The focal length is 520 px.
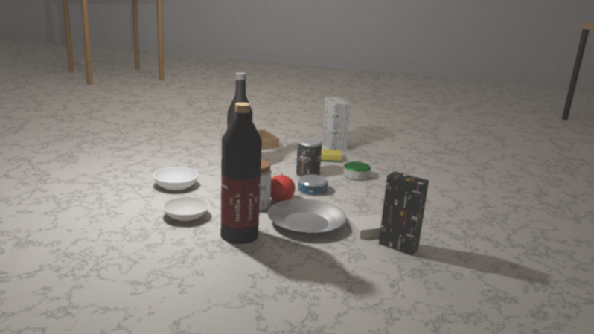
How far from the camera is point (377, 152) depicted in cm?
187.9

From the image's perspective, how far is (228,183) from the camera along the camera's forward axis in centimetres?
113.6

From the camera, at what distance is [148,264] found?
42.28 inches

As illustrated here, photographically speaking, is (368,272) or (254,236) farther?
(254,236)

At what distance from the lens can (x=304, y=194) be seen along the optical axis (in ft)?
4.834

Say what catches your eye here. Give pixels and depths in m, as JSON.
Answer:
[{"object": "bowl", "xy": [176, 177], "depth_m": 1.510}, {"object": "sponge", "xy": [331, 155], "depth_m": 1.742}, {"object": "bottle", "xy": [240, 178], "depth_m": 1.125}, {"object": "box", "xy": [403, 212], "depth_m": 1.158}]

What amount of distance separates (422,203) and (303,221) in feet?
1.005

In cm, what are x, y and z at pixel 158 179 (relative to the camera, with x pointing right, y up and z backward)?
(-37.6, -3.4, -141.9)

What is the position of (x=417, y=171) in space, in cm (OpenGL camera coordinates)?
(39.3, -1.5, -171.4)

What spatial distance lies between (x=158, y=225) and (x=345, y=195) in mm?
529

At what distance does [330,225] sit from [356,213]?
12.0cm

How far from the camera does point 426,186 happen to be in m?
1.141

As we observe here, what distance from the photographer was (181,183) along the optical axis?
1412mm

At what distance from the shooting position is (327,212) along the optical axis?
1341 mm

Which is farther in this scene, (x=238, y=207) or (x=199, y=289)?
(x=238, y=207)

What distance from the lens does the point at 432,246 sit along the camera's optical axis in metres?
1.222

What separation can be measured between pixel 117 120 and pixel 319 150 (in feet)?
3.086

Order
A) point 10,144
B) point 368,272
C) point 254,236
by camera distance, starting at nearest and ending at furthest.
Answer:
point 368,272, point 254,236, point 10,144
